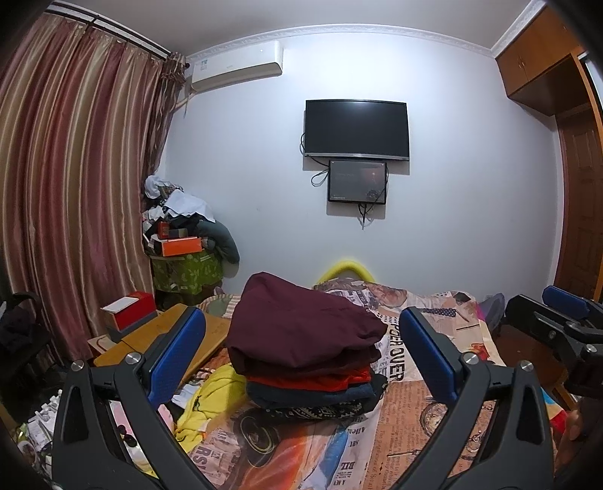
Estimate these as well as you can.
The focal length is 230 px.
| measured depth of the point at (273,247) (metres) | 1.737 |
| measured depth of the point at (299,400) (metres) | 0.345 |
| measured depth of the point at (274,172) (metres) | 1.639 |
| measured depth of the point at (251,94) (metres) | 1.565 |
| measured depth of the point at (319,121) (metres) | 1.441 |
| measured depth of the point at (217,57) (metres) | 1.410 |
